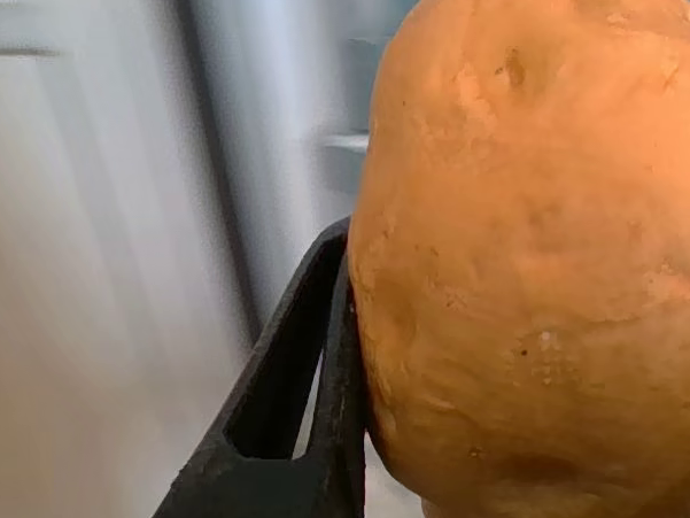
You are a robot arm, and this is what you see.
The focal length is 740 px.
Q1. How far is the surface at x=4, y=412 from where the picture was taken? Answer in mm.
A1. 642 millimetres

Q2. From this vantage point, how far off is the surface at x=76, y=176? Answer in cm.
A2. 51.7 centimetres

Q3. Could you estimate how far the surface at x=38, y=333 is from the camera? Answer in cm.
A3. 59.4 centimetres

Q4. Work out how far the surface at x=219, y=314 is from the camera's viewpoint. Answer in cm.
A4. 57.3 centimetres

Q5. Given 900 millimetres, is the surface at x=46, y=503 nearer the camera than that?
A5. Yes

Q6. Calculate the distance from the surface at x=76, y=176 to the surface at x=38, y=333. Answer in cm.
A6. 14.1 centimetres

